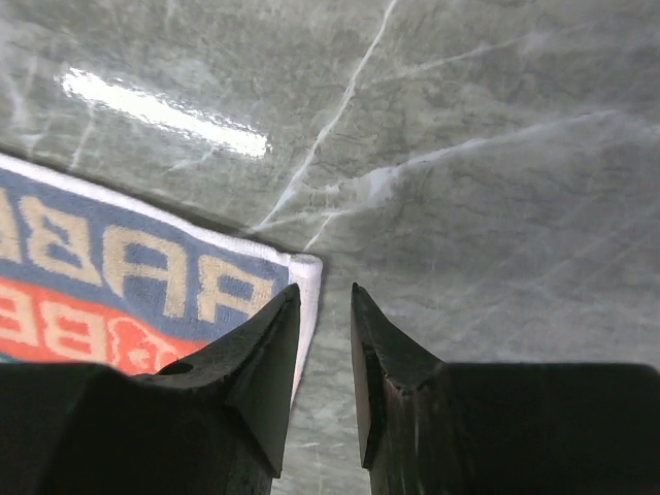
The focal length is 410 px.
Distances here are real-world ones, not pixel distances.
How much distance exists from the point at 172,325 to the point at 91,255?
0.166 feet

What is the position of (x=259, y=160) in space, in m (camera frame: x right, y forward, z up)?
(-0.030, 0.153, 0.032)

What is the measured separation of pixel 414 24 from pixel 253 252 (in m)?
0.106

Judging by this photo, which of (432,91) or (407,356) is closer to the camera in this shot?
(407,356)

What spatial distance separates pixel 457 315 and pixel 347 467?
13.7 centimetres

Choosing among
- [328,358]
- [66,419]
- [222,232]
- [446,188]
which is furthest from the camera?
[328,358]

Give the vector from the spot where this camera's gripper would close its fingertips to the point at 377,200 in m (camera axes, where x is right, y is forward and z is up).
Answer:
(0.021, 0.006, 0.036)

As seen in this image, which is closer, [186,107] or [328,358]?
[186,107]

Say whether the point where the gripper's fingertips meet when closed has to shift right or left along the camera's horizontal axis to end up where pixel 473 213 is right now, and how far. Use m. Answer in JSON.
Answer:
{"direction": "right", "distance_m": 0.057}

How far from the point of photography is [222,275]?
0.184 metres

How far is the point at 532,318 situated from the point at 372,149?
10.2 cm

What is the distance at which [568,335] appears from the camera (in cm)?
17.6

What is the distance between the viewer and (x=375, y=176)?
151 millimetres

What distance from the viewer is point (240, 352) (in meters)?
0.086

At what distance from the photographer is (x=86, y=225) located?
0.179 metres

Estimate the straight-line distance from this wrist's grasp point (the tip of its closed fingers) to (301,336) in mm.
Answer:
55

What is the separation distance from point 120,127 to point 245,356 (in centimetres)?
11.7

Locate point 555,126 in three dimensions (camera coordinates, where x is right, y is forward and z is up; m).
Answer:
(0.072, 0.133, 0.040)

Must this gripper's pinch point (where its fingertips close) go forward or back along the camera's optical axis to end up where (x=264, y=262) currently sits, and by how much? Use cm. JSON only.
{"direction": "forward", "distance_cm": 2.8}

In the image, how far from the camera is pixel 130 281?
0.193 meters

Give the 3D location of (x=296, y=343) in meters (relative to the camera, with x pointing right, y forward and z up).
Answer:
(-0.015, 0.146, -0.035)

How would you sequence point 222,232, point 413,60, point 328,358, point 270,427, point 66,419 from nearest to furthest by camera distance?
1. point 66,419
2. point 270,427
3. point 413,60
4. point 222,232
5. point 328,358

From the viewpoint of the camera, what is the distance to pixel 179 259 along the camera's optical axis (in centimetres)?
18.2

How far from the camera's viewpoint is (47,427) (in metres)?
0.031

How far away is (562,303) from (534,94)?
0.088 meters

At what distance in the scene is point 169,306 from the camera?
0.198 metres

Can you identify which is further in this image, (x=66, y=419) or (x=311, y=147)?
(x=311, y=147)
